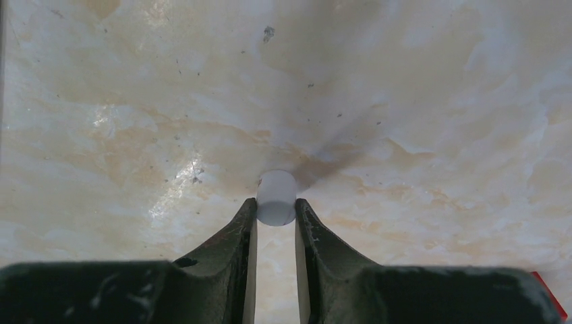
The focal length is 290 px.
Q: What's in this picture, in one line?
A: A wrist-camera view of a dark two-fingered gripper at a small, pale rounded object over a cream and tan marbled surface.
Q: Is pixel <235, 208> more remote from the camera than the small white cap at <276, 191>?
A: Yes.
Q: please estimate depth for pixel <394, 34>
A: 10.5 centimetres.
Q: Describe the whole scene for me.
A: The camera looks down on a mottled cream and tan surface with a few dark specks and a patch of glare. A dark gripper reaches in from the bottom edge, with its fingertips at a small whitish rounded piece. Part of something red shows at the lower right, and a dark edge runs along the upper left side.
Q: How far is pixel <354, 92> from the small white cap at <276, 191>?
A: 5.6 centimetres.
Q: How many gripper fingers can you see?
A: Two gripper fingers are visible.
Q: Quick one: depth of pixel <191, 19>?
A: 10.2 centimetres.
